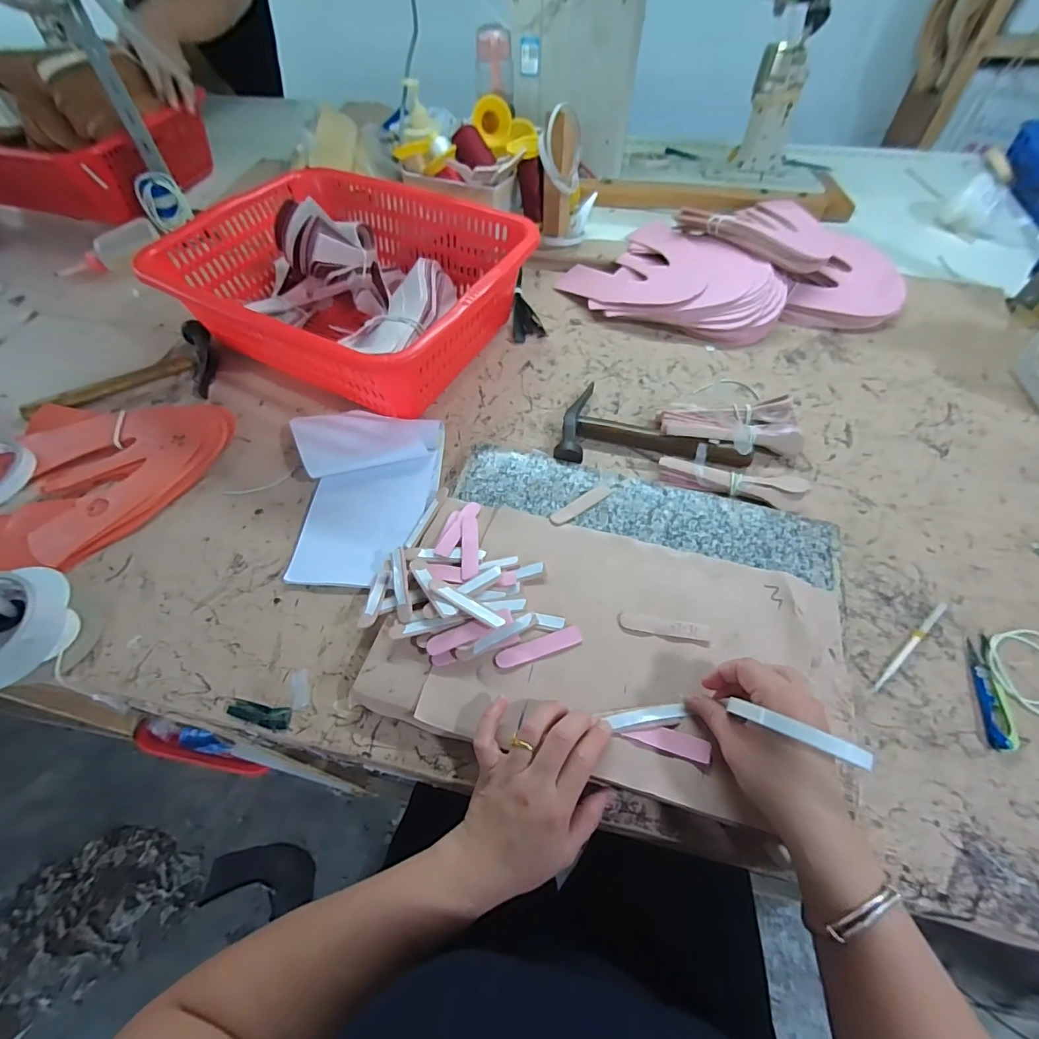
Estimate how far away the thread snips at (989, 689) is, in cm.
42.1
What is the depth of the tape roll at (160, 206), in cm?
80.2
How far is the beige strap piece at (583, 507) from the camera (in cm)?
51.5
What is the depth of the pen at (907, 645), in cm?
44.1
